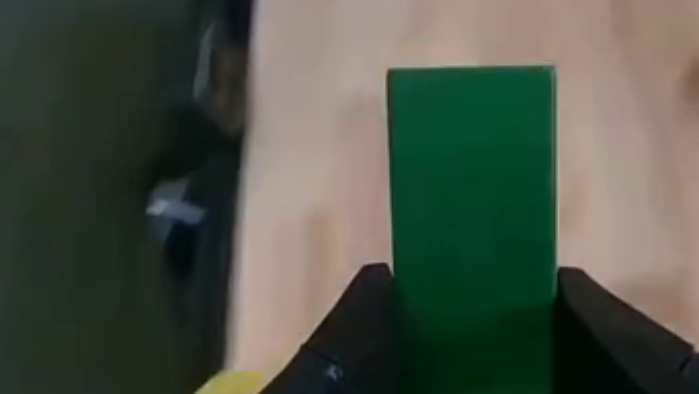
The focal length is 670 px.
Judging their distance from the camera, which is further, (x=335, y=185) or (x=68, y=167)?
(x=68, y=167)

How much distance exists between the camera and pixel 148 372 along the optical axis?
1.608ft

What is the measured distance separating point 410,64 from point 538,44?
0.240 feet

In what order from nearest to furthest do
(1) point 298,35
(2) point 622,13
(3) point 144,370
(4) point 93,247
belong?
1. (2) point 622,13
2. (1) point 298,35
3. (3) point 144,370
4. (4) point 93,247

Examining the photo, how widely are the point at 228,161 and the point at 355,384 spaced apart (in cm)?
32.0

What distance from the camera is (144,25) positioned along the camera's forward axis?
614mm

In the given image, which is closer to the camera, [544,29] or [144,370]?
[544,29]

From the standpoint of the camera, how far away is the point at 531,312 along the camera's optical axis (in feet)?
0.291

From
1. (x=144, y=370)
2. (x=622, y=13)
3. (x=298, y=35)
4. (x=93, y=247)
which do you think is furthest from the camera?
(x=93, y=247)

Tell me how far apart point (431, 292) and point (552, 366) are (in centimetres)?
2.0

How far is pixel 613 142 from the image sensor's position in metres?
0.333

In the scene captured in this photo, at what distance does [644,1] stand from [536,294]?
1.089 ft

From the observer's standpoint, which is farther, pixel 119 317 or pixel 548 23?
pixel 119 317

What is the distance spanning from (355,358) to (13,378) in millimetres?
498

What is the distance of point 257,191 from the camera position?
1.221ft

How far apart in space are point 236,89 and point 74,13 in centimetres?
32.0

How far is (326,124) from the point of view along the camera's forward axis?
37.8cm

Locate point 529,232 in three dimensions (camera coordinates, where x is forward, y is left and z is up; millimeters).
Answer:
(87, -24, -5)

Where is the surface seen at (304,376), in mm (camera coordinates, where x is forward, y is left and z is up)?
(71, 4, -18)

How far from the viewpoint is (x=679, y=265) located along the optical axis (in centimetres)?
30.2

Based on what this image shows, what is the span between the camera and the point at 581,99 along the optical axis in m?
0.347

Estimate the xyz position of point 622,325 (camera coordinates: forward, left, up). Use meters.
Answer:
(0.081, -0.034, -0.016)

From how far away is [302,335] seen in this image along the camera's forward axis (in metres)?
0.335
